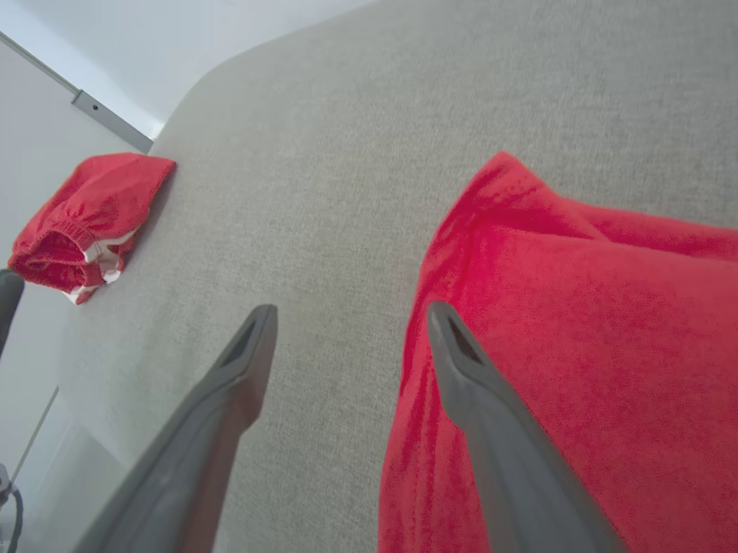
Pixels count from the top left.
Verify: the spot at pixel 541,139 has smaller depth from the camera than the spot at pixel 208,290. Answer in JSON.
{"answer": true}
Which of the spot at pixel 150,530 or the spot at pixel 447,144 is the shorter distance from the camera? Answer in JSON.
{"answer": "spot at pixel 150,530"}
I'd like to know the distance between the spot at pixel 249,227 and the spot at pixel 447,144. (in cm) Answer in JSON.
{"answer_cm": 16}
I want to know how far the spot at pixel 457,388 is from the camera. (in cm) Answer in JSON.
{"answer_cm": 8}
Say how far the spot at pixel 150,530 is from the spot at pixel 357,259. (in cm) Answer in JSON.
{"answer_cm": 18}
Guess how far the spot at pixel 249,227 is from the lens. (in cm) Answer in JSON.
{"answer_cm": 29}
